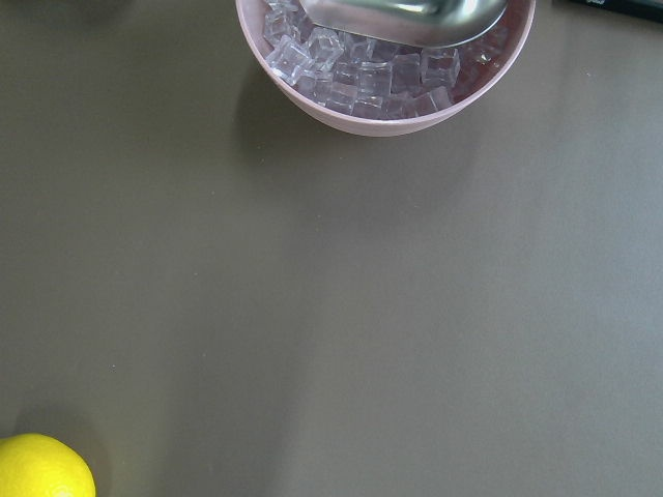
Can you tell if pixel (618, 167) is more than 20 inches away from the camera?
Nope
30 inches — is pixel (112, 404) closer than that to the camera?
Yep
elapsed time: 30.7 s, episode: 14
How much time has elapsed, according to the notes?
The elapsed time is 30.7 seconds.
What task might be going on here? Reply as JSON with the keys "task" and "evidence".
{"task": "possibly scooping ice-like cubes from a bowl", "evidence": "a metal scoop rests on clear cubes in a bowl"}
From where this photo was taken, how far away is the lemon @ (41, 470) (inches)? Digits only.
13
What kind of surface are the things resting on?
A plain, smooth grey-brown tabletop
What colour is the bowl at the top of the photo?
Light pink
From the lemon @ (41, 470), how far is pixel (618, 167) (inches)? Digits only.
19
